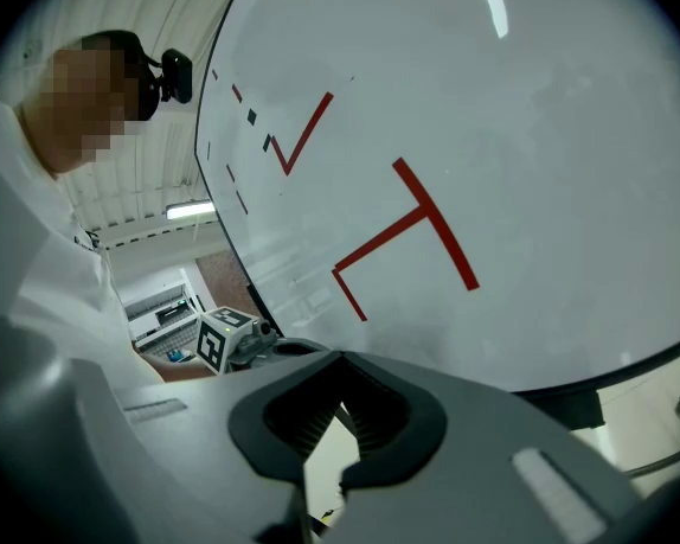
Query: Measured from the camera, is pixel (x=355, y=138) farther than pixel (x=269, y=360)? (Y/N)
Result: N
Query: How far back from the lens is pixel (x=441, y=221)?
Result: ~124 mm
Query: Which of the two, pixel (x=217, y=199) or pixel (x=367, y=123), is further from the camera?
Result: pixel (x=217, y=199)
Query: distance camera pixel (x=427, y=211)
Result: ~129 mm
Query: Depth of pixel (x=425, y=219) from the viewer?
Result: ~132 mm
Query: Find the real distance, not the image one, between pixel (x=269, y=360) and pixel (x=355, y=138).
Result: ~257 mm
